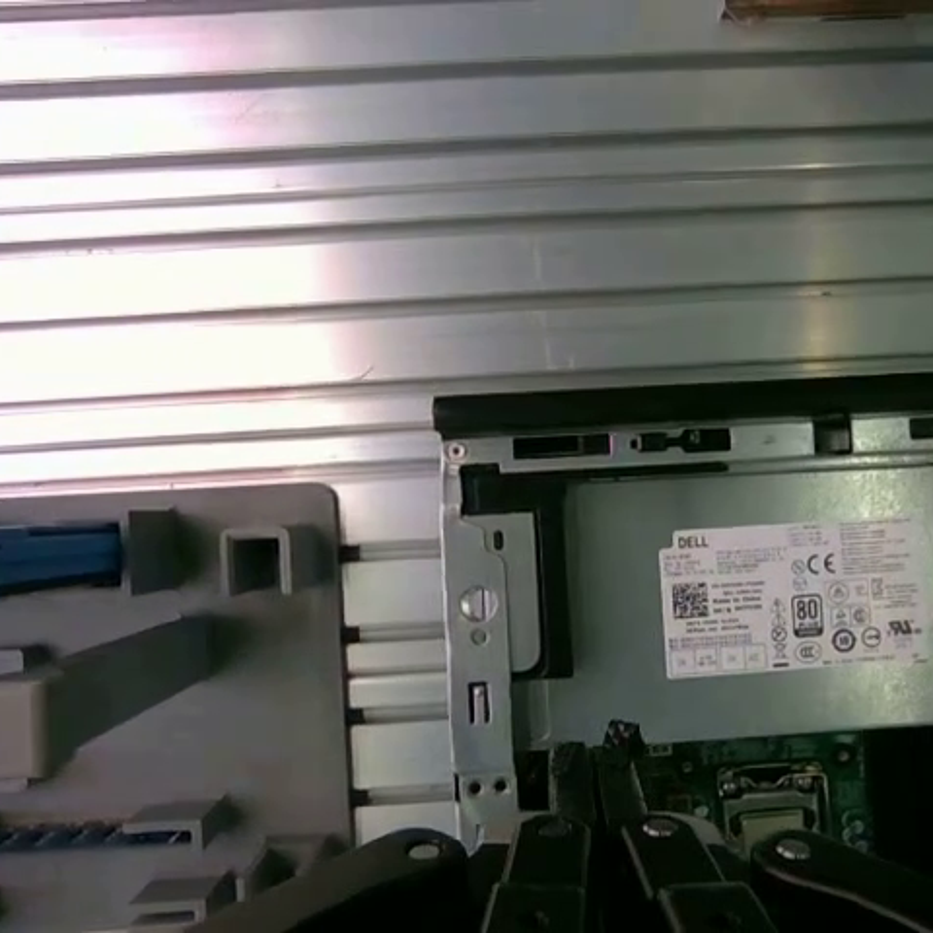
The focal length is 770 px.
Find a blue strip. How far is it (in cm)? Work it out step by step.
Location: (20, 560)
Edge pixels: (22, 528), (24, 592)
Apparent size = √((24 - 22)² + (592 - 528)²) = 64 px
Actual size ≈ 2.3 cm
Depth = focal length × actual size / apparent size = 770 × 2.3 / 64 = 27.7 cm
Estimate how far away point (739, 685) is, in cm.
22.1
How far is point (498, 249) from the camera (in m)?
0.382
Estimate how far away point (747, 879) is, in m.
0.100
